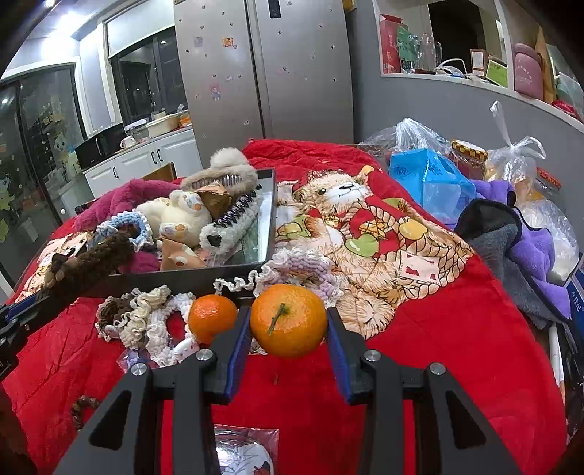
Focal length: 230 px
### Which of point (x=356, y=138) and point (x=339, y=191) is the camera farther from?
Point (x=356, y=138)

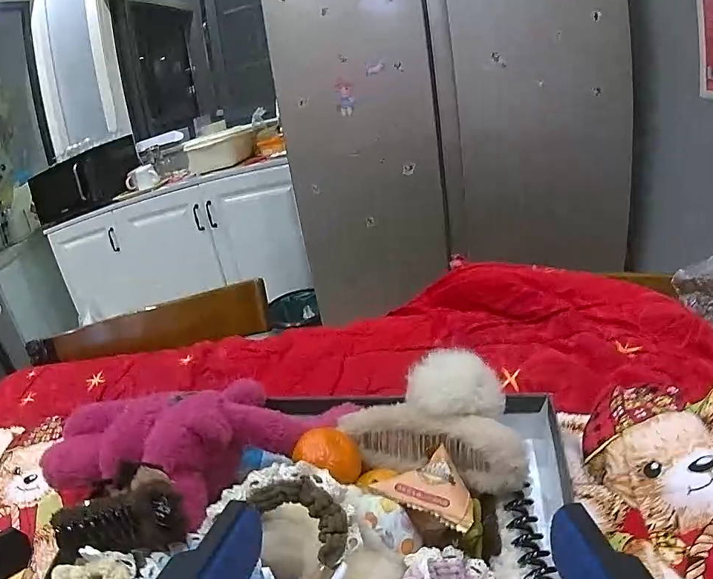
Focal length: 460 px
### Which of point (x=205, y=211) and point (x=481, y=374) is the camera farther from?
Point (x=205, y=211)

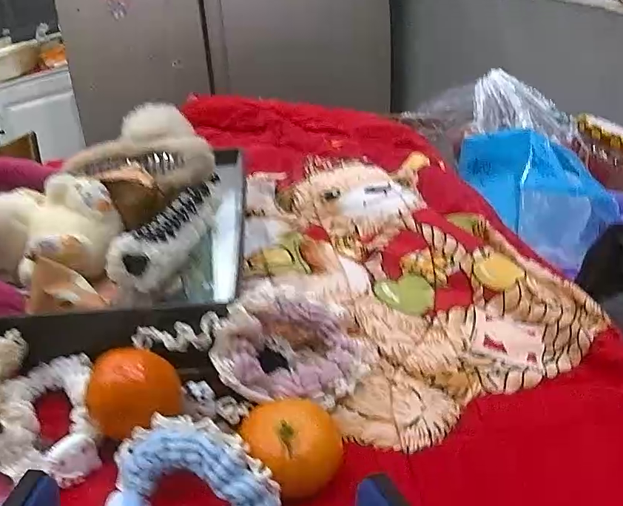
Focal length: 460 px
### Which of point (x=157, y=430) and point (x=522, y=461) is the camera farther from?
Point (x=522, y=461)

